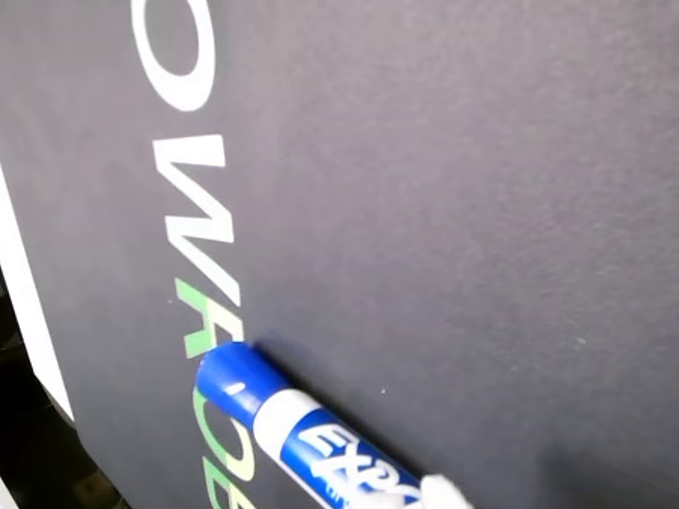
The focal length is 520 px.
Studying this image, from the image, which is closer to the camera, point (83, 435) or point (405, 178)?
point (405, 178)

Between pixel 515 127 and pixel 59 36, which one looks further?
pixel 59 36

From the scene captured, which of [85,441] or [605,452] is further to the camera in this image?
[85,441]

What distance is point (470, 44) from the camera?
0.08 metres

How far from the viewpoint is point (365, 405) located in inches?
5.11

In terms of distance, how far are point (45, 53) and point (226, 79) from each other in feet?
0.39

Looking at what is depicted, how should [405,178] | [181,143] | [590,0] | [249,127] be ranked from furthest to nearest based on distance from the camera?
[181,143] → [249,127] → [405,178] → [590,0]

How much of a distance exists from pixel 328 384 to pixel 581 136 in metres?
0.09

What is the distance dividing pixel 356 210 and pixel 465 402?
4.6 cm

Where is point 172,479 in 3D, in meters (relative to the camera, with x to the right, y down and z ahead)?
(-0.081, 0.110, 0.266)

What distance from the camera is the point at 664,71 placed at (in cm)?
6.2

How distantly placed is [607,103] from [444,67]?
0.088ft

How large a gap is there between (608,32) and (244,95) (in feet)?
0.27

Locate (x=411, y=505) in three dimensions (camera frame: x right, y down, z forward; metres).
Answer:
(0.016, 0.054, 0.112)

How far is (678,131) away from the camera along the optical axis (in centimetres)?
6.2

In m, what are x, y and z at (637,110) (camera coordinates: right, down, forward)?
(0.039, -0.019, 0.065)

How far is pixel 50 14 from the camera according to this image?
192 mm

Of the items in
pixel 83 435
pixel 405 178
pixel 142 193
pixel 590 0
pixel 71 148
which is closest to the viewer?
pixel 590 0

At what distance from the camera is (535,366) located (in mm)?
89

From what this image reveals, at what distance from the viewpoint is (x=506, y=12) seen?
74mm

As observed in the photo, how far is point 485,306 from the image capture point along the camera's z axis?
93 mm

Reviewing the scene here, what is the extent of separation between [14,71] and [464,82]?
0.745 feet

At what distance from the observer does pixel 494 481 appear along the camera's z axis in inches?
4.15
